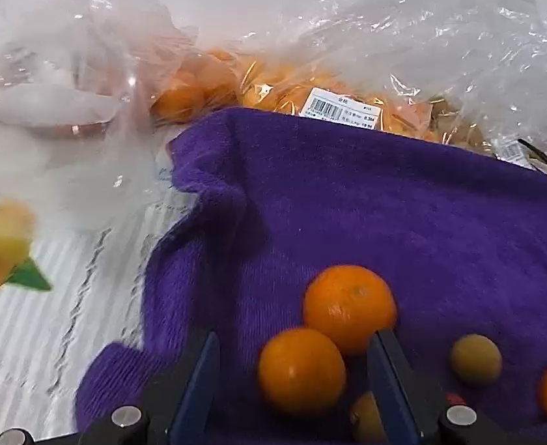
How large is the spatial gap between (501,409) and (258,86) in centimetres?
28.1

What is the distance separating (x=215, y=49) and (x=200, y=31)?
0.033 m

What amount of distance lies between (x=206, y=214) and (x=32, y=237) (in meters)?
0.111

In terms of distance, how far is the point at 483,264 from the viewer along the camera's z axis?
23.0cm

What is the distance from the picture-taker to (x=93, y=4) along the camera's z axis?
0.152 meters

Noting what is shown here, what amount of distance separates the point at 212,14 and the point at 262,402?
335 mm

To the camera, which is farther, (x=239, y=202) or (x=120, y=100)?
(x=239, y=202)

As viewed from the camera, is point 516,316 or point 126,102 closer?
point 126,102

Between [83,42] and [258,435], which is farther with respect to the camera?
[83,42]

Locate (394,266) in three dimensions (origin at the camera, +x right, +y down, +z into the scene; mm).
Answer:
(67, 24, 215)

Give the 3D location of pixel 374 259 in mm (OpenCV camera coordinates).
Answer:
(56, 20, 216)

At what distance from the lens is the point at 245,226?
21.6cm

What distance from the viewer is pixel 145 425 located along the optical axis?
73 millimetres

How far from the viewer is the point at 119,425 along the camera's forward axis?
7.1cm

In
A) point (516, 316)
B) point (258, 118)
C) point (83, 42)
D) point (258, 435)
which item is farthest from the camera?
point (258, 118)

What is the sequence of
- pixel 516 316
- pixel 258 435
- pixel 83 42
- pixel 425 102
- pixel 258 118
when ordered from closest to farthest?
pixel 258 435 < pixel 83 42 < pixel 516 316 < pixel 258 118 < pixel 425 102

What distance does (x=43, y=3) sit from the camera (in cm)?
14.6

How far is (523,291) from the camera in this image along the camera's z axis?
0.712ft

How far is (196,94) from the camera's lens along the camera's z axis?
290 millimetres

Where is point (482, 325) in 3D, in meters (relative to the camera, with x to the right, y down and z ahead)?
(0.114, 0.056, 0.193)

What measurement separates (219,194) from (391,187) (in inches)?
5.62

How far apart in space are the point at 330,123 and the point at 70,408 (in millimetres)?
222

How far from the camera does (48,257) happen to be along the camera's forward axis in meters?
0.187
